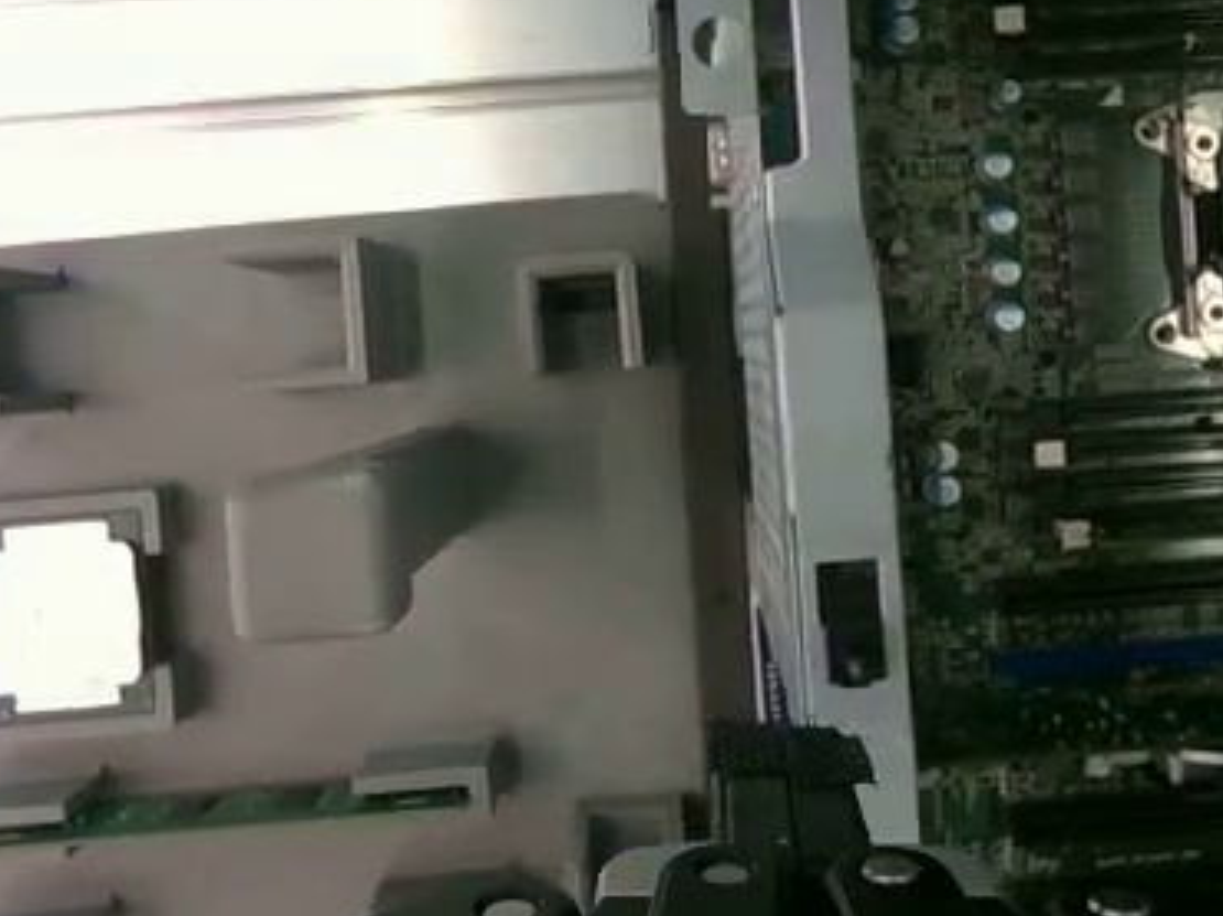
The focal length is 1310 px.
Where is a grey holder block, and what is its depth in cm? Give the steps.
Pixel: (335, 537)
Endpoints: (335, 458), (385, 630)
Size in the image = sqrt((385 - 335)^2 + (630 - 458)^2) = 179 px
Actual size: about 3.1 cm
Depth = focal length * actual size / size in the image = 1310 * 3.1 / 179 = 22.7 cm
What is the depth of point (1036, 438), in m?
0.35
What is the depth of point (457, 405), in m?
0.36
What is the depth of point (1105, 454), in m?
0.35
